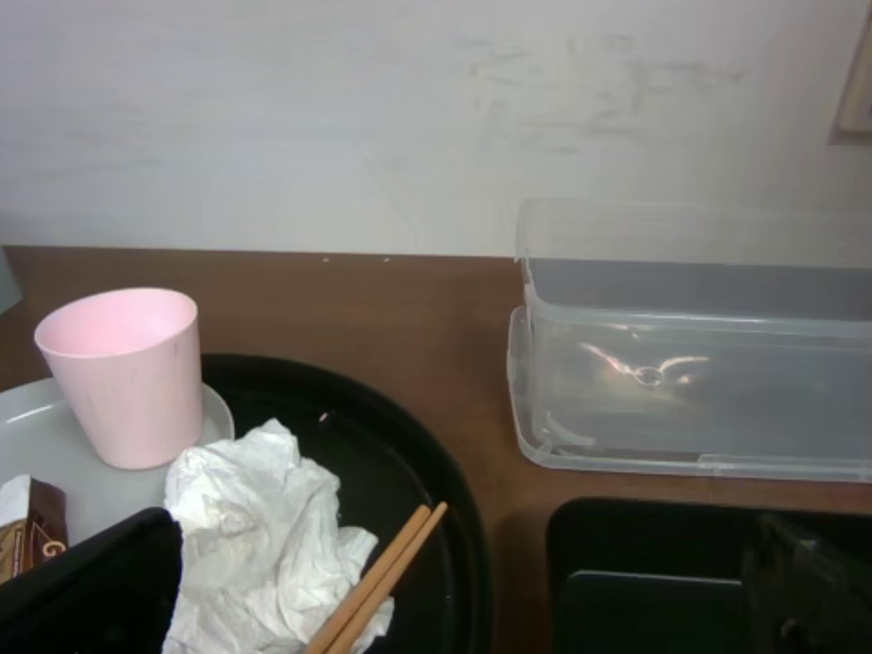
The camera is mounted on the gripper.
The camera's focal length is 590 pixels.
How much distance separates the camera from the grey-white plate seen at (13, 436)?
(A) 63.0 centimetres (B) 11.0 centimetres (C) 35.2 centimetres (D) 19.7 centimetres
(C)
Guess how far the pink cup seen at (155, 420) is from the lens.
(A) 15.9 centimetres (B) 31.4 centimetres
(B)
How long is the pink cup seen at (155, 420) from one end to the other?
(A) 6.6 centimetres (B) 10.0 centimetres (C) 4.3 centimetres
(B)
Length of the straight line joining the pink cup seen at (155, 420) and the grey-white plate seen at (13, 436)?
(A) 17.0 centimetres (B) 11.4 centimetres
(B)
